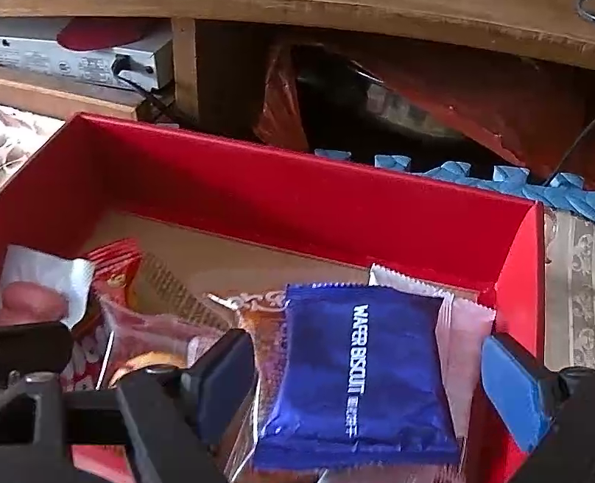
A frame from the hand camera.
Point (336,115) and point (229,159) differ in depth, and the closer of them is point (229,159).
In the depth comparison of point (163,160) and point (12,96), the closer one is point (163,160).
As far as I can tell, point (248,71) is 422 mm from the camera.
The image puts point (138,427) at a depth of 77 mm.
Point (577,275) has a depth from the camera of 313 mm.
